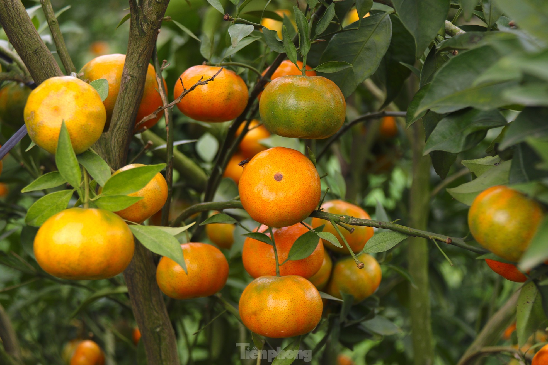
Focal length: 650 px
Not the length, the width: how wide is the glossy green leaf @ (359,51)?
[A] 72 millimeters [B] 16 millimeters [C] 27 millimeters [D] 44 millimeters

D

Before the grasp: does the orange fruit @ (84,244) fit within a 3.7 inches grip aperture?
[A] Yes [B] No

A

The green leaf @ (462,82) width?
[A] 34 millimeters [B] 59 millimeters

A

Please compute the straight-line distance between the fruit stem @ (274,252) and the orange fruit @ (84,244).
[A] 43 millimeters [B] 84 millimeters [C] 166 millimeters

C

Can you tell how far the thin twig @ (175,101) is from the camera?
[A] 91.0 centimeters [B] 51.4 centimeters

B

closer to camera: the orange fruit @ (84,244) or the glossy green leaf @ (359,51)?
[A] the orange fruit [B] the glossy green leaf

A

